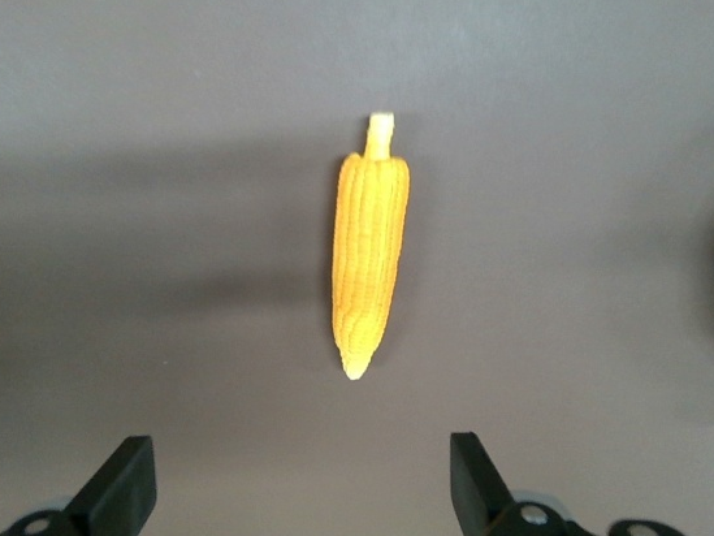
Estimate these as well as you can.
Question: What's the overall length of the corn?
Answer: approx. 20.6 centimetres

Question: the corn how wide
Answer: approx. 4.7 centimetres

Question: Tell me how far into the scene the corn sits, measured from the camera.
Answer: approx. 34.3 centimetres

